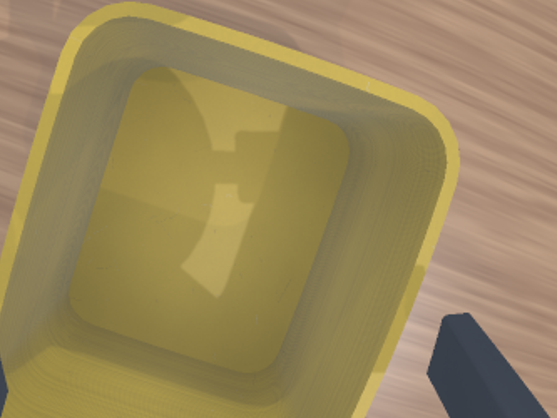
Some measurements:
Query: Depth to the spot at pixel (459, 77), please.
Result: ~21.1 centimeters
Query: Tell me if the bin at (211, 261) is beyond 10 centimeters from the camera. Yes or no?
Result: yes
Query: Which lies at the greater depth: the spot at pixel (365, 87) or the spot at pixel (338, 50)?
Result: the spot at pixel (338, 50)
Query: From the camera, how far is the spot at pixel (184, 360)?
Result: ~20.3 centimeters
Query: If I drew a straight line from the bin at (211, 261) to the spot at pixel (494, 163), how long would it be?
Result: ~11.2 centimeters
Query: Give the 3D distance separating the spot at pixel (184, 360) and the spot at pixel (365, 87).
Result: ~12.7 centimeters
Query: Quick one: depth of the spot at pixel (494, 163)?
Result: ~21.6 centimeters
